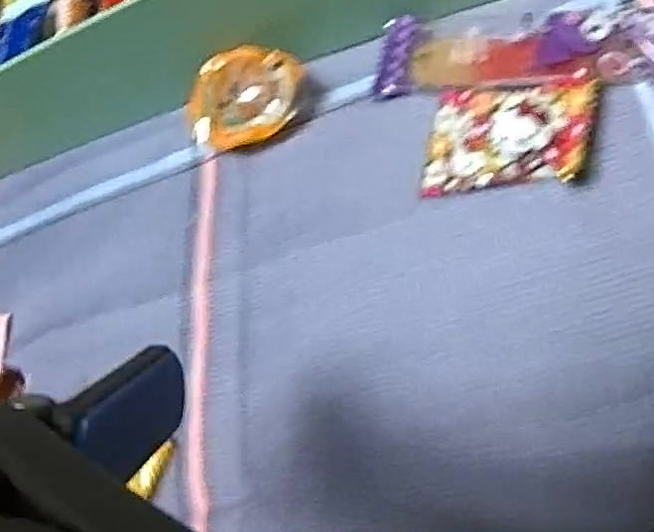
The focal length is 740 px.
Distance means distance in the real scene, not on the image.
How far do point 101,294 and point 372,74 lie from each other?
0.128 m

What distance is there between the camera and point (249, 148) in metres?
0.262

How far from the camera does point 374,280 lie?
214 mm

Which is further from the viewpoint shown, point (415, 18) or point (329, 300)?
point (415, 18)

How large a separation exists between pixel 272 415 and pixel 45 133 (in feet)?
0.578

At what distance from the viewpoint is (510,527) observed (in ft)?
0.545

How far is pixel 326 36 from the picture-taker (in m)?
0.252

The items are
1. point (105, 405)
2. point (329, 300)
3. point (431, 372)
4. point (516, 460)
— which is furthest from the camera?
point (329, 300)

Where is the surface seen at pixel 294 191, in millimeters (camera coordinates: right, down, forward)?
(-11, -25, 243)

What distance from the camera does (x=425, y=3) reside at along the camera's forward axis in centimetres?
23.7

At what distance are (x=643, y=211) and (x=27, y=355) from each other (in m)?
0.230

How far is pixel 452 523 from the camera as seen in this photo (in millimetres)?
174

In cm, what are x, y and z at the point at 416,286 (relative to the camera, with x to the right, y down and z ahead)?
(2.5, 0.6, 20.6)

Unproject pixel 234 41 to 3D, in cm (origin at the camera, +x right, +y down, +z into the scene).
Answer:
(-3.4, -8.0, 25.5)

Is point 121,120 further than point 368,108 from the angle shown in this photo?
Yes

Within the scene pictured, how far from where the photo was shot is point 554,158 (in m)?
0.191

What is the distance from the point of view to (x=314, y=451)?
0.659 ft

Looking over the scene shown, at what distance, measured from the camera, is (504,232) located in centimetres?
19.9

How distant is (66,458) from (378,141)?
6.82 inches

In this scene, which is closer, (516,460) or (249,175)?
(516,460)

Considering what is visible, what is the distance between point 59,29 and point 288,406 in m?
0.214

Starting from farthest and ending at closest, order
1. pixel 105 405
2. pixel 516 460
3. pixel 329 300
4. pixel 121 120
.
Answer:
pixel 121 120, pixel 329 300, pixel 516 460, pixel 105 405

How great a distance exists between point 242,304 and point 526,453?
103 millimetres
